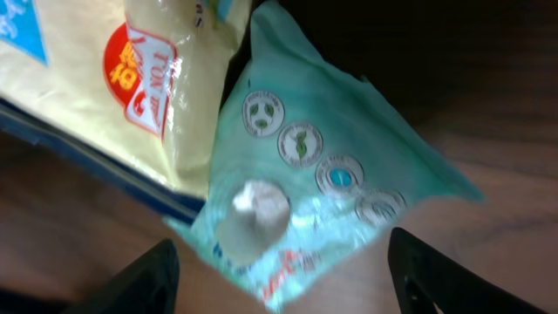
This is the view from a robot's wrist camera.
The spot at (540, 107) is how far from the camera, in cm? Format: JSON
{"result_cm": 8.6}
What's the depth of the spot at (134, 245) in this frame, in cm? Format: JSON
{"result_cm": 19.1}
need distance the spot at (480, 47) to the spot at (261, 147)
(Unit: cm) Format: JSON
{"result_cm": 7.3}
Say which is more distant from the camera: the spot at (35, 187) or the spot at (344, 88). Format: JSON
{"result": "spot at (35, 187)"}
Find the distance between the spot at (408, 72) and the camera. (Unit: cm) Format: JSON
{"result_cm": 9.2}
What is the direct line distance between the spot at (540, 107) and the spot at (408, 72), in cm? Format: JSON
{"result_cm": 4.0}
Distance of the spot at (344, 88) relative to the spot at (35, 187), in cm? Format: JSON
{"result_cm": 21.0}
